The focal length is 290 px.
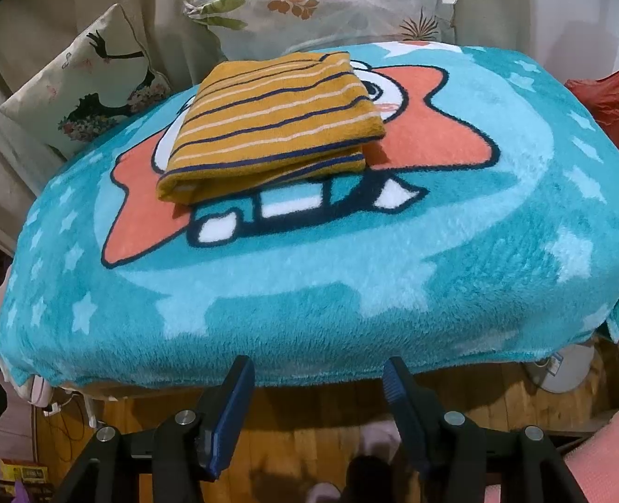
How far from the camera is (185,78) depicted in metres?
0.509

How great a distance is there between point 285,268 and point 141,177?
275mm

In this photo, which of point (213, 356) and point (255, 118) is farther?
point (255, 118)

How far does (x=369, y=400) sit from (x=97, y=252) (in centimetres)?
82.0

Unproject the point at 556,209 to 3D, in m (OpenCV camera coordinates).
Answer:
(0.219, -0.047, 0.182)

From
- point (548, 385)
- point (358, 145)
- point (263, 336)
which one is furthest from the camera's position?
point (548, 385)

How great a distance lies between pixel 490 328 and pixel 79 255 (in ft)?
1.549

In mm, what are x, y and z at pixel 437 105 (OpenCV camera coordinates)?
(148, -178, 283)

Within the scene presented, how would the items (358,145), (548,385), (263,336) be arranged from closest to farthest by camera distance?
(263,336)
(358,145)
(548,385)

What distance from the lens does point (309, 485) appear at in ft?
2.196

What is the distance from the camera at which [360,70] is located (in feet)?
1.187

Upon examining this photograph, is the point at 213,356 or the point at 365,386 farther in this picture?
the point at 365,386

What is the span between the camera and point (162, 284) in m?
0.229

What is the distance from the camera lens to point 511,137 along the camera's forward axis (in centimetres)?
23.5

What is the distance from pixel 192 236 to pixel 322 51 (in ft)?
1.377

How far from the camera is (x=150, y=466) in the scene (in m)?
0.056

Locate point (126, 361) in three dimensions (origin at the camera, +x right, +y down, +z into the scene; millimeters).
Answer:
(-182, 101, 224)

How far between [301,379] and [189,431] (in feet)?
0.587

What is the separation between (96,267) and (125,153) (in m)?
0.244

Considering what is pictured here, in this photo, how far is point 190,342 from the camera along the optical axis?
7.95 inches

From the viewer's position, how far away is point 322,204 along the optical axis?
0.768 ft

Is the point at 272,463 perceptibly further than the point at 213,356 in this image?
Yes

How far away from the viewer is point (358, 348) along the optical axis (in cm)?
19.6
